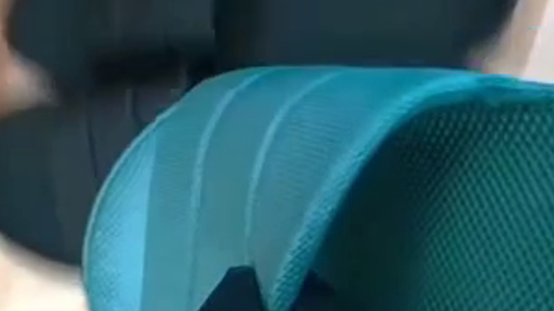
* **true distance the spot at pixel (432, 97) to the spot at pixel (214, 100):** 7.3 cm
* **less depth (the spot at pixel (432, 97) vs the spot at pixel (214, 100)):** The spot at pixel (432, 97)
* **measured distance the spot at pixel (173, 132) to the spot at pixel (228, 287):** 8.8 cm
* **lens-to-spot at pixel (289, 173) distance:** 10.5 cm
